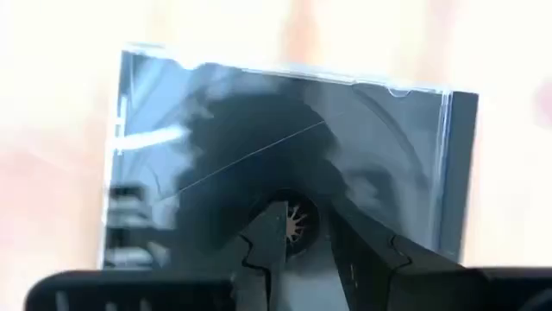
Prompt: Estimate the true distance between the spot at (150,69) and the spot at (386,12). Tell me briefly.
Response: 11.1 cm

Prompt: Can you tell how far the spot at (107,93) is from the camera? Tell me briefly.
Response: 11.2 cm, roughly.

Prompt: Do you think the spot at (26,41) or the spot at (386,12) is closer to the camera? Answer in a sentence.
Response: The spot at (26,41) sits closer.

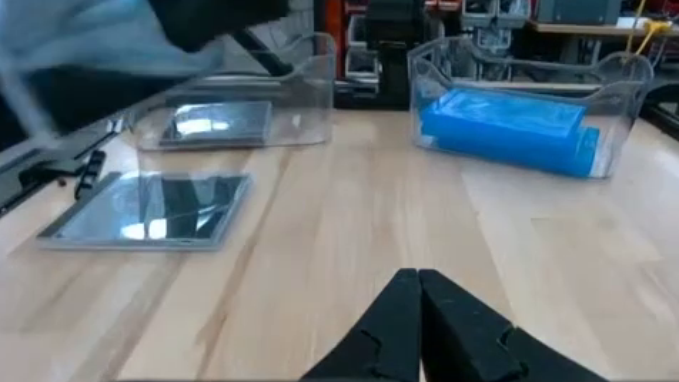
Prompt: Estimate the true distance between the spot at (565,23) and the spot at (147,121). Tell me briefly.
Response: 200.2 cm

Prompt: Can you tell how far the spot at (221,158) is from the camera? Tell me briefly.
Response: 53.3 cm, roughly.

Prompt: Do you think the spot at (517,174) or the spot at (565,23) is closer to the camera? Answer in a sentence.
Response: The spot at (517,174) sits closer.

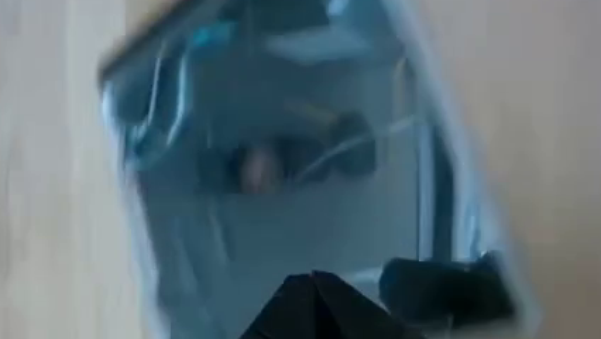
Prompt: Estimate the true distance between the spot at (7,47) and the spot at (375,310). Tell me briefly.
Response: 29.9 cm

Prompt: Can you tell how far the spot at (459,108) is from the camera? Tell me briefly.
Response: 14.5 cm, roughly.

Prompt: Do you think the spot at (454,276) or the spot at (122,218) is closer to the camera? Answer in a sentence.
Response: The spot at (454,276) sits closer.

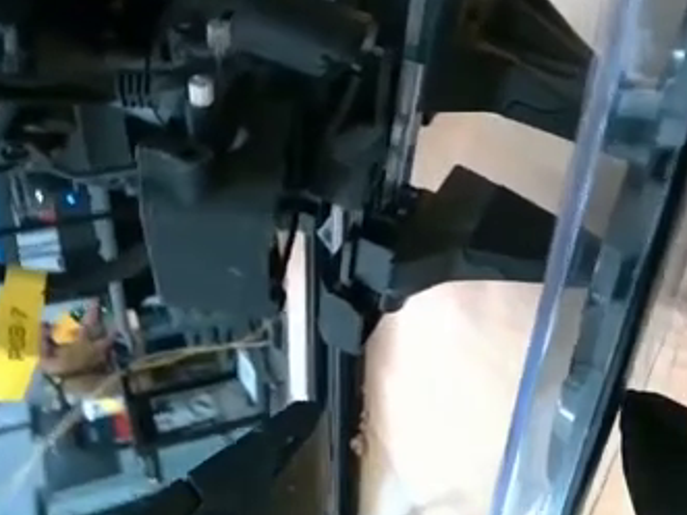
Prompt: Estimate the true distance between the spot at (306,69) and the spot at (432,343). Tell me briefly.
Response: 25.6 cm

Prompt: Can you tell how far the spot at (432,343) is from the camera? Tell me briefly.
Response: 39.7 cm, roughly.

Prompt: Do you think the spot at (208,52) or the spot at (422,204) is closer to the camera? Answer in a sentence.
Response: The spot at (208,52) sits closer.

